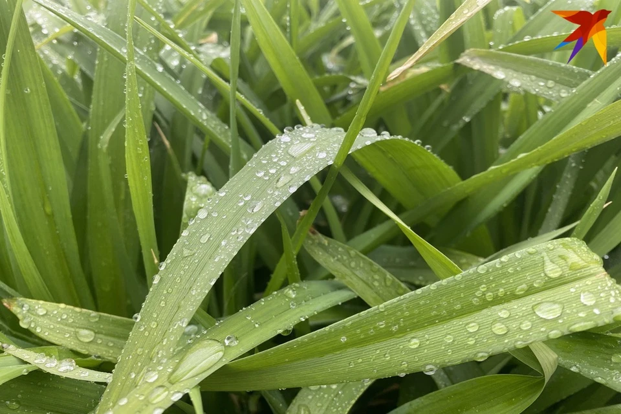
Question: Given 80 mm, is the curved grass leaf at (526, 72) nearer the camera than that? (Y/N)
Answer: N.

Question: Given 67 mm, is the large water droplet at (197, 360) nearer the camera than that? (Y/N)
Answer: N.

Question: Given 300 mm, is the surface at (76, 338) nearer the camera than that? (Y/N)
Answer: Y.

Question: Given 300 mm, is the surface at (533, 286) nearer the camera than that? (Y/N)
Answer: Y.

